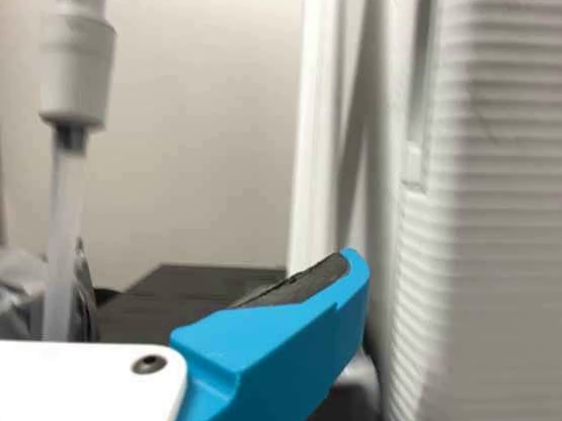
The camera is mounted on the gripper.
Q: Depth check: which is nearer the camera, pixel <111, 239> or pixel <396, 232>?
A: Pixel <396, 232>
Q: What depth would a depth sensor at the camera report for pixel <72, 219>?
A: 23.2 cm
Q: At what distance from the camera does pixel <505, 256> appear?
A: 18.7 cm
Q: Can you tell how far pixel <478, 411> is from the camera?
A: 20.1 cm
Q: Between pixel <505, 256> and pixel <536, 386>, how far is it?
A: 6.4 cm
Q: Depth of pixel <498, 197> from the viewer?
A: 18.2 cm
